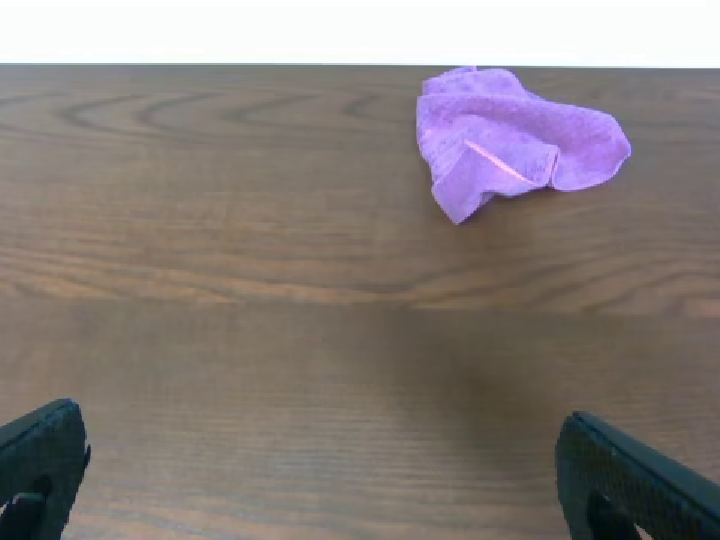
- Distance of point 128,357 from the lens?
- roughly 14.7 inches
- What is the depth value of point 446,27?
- roughly 23.6 inches
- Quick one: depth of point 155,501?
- roughly 12.4 inches
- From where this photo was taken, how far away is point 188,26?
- roughly 23.2 inches
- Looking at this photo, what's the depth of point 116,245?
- roughly 17.1 inches
